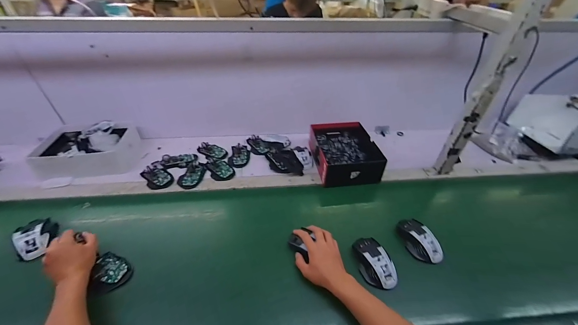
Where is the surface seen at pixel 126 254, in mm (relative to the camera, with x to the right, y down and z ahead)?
(-378, 214, 565)

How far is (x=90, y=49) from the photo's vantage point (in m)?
0.737

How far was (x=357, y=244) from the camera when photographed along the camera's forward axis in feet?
1.877

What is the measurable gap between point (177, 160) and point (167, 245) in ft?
1.058

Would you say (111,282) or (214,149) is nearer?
(111,282)

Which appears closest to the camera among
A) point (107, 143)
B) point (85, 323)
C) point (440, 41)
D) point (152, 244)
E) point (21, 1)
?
point (85, 323)

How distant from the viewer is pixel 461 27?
2.480 ft

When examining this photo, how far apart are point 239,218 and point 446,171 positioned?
66.8cm

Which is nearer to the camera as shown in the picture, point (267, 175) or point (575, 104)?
point (267, 175)

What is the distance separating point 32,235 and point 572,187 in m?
1.585

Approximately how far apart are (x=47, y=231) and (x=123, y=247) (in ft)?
0.639

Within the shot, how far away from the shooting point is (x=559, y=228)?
0.891m

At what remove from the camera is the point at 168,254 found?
58.4 cm

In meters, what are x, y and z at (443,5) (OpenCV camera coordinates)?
(0.494, -0.504, 0.781)

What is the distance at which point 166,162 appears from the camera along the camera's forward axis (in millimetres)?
813

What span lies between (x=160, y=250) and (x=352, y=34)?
0.993 meters

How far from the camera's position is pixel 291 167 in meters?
0.792

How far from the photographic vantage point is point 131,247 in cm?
57.8

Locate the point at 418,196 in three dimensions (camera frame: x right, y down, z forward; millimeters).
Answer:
(474, 127, 894)

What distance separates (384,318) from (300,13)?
152.6cm

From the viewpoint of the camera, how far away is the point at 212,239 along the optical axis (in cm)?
64.6

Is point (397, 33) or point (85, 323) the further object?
point (397, 33)

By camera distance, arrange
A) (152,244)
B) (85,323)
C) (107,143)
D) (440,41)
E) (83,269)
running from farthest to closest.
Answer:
(440,41)
(107,143)
(152,244)
(83,269)
(85,323)
